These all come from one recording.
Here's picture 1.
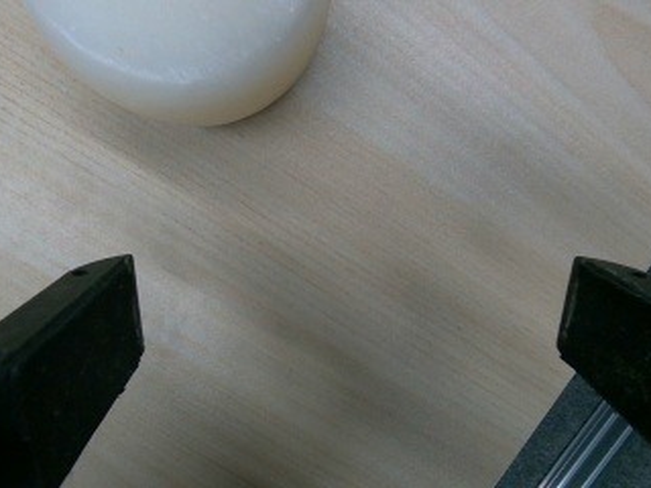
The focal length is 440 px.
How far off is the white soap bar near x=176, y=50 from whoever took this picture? 8.5 centimeters
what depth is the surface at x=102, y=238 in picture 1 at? 12.3 centimeters
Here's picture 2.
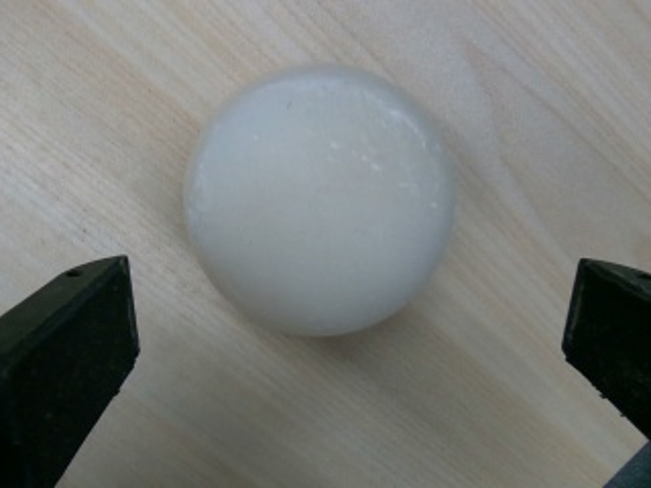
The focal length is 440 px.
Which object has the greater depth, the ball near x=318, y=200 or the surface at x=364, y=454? the surface at x=364, y=454
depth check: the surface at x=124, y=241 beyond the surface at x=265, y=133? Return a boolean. true
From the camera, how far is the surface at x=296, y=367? 14.5 centimeters
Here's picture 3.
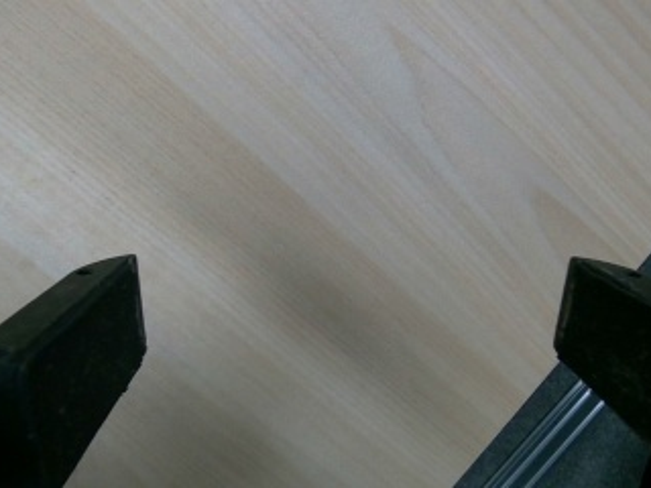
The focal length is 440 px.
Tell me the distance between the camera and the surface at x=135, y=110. 15.4 centimeters
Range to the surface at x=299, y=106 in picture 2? 9.7 centimeters
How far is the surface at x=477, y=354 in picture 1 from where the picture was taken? 13.7 centimeters
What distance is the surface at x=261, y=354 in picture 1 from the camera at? 13.1 centimeters
